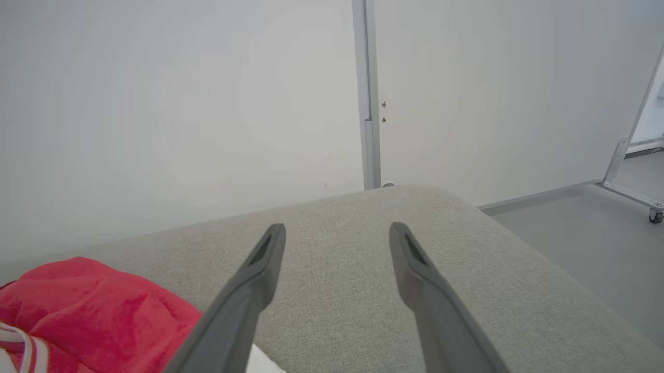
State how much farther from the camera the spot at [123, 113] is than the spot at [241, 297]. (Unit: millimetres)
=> 407 mm.
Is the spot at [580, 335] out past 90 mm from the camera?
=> Yes.
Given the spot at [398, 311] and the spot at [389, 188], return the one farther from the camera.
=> The spot at [389, 188].
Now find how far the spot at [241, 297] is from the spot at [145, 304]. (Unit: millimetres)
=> 224 mm.
